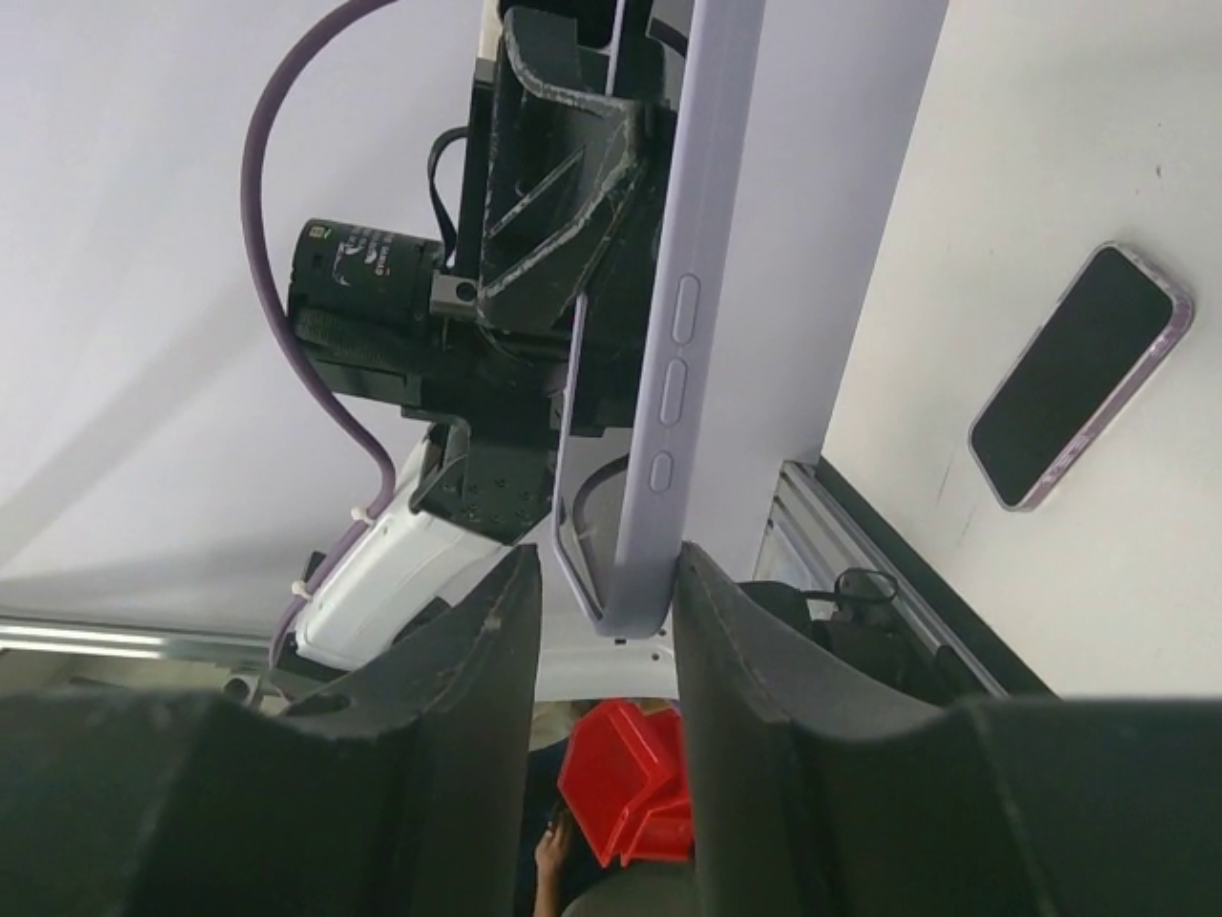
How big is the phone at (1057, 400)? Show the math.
Real size ≈ 14.9 cm
Endpoints: (992, 488), (1156, 269)
Size in pixels = √((1156 − 992)² + (488 − 269)²) = 274 px
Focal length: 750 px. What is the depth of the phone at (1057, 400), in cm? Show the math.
Depth = focal length × real size ÷ size in pixels = 750 × 14.9 ÷ 274 = 40.8 cm
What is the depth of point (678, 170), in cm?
11.7
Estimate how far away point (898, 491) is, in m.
0.594
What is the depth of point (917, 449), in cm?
57.2
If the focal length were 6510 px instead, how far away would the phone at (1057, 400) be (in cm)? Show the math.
Depth = focal length × real size ÷ size in pixels = 6510 × 14.9 ÷ 274 = 354.0 cm
